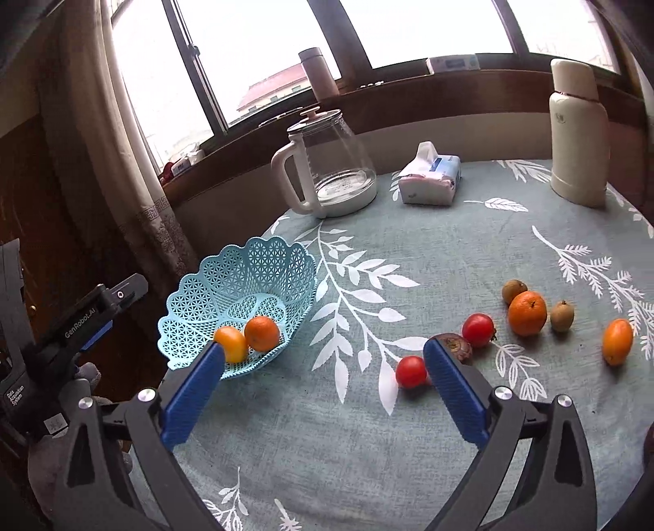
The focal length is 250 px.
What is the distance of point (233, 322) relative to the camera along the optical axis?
1.032 ft

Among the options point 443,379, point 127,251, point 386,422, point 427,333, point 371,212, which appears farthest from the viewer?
point 127,251

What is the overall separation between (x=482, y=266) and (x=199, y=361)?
285 millimetres

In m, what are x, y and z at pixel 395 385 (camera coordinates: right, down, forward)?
(0.060, 0.098, 0.190)

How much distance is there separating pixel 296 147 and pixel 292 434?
0.415m

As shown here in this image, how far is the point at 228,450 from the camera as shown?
0.176m

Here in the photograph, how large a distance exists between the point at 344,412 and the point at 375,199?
0.404m

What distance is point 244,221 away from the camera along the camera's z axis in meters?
0.865

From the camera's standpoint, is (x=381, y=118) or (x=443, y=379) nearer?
(x=443, y=379)

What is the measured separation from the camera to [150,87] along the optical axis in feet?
2.291

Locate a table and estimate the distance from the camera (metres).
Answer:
(429, 253), 0.296 metres

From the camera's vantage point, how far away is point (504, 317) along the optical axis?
193 millimetres

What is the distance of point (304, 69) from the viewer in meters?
0.512

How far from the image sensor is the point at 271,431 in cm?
18.5

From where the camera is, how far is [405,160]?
0.587 metres

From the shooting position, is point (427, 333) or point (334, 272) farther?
point (334, 272)

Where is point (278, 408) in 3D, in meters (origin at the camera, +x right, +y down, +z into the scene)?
(-0.043, 0.127, 0.204)

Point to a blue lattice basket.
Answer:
(261, 266)

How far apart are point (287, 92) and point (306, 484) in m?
0.940
